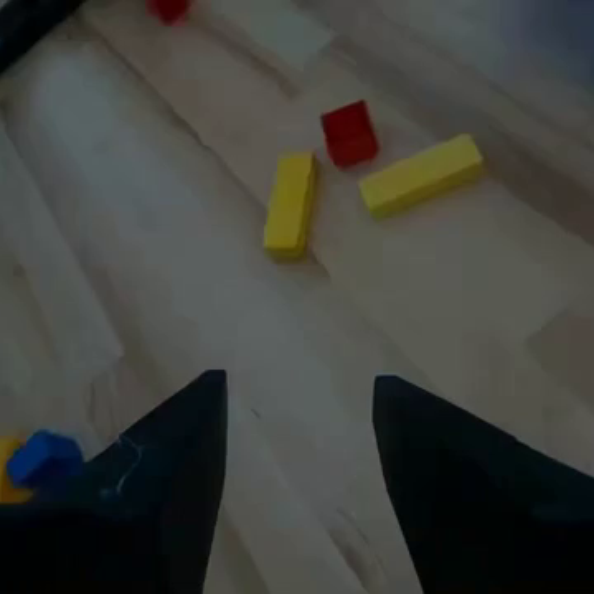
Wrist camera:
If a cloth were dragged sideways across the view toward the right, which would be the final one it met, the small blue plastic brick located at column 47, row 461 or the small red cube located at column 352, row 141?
the small red cube
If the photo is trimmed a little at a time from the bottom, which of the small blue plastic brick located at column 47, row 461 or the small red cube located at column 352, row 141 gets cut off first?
the small blue plastic brick
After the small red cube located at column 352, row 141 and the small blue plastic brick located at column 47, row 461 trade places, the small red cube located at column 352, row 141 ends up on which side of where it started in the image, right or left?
left
